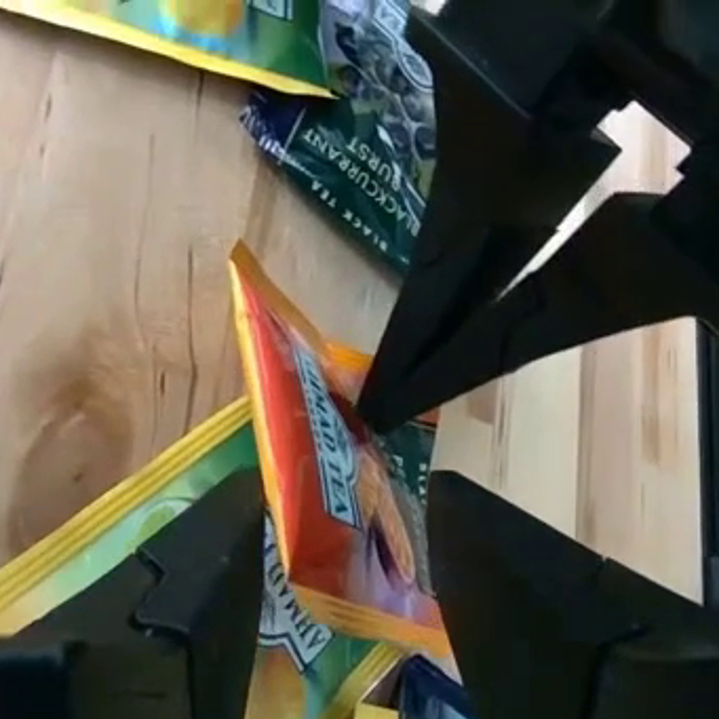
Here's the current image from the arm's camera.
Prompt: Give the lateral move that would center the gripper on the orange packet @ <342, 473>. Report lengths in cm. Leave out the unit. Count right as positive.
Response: -0.2

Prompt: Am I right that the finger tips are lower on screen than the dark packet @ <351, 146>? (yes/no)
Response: yes

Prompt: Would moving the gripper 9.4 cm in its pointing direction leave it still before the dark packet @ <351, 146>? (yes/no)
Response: no

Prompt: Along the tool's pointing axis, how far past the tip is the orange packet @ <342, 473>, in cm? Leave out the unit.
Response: 1.4

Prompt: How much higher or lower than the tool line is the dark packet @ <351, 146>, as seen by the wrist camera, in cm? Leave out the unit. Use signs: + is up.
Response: 5.3

